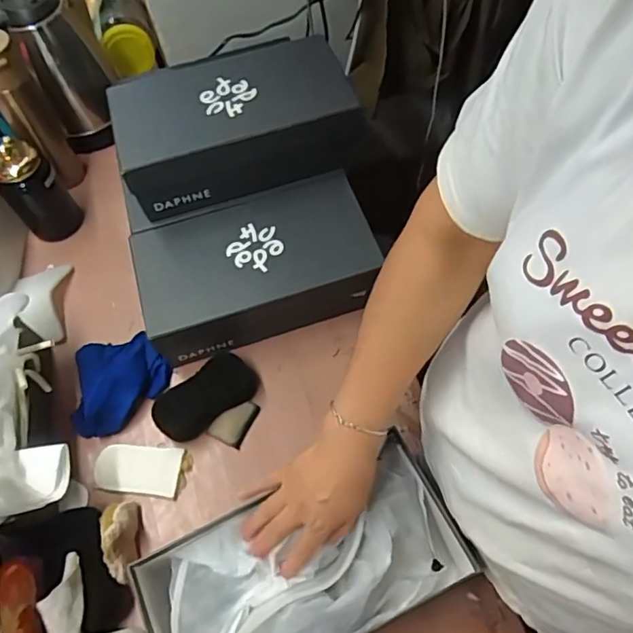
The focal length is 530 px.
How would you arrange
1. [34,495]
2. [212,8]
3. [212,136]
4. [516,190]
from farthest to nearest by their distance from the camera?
[212,8] → [212,136] → [34,495] → [516,190]

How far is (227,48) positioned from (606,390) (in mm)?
827

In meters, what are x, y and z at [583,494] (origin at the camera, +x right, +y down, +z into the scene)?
(0.141, 0.094, 0.280)

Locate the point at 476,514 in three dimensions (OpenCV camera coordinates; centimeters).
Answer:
(12.9, 16.0, 42.9)

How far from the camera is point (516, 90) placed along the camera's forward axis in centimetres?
29.0

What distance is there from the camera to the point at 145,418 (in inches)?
26.37

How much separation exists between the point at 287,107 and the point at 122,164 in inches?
8.18

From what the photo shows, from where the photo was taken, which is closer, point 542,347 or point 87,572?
point 542,347

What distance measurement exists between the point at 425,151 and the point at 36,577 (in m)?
0.932

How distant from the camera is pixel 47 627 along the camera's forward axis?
0.492 metres

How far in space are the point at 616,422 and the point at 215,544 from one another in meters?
0.410

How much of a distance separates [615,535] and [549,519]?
61 millimetres

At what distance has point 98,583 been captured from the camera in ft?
1.770

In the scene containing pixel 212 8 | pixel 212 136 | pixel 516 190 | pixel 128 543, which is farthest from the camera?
pixel 212 8

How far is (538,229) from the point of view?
0.272 meters

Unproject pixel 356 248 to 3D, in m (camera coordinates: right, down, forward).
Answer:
(0.049, -0.084, 0.651)

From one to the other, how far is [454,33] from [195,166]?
55.6 centimetres

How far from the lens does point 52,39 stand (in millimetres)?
770

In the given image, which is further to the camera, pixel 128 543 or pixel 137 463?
pixel 137 463

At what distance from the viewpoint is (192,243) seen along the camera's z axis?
0.681m

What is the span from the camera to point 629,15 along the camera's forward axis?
0.216m

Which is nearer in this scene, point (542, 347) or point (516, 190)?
point (542, 347)

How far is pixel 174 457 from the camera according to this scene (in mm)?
634
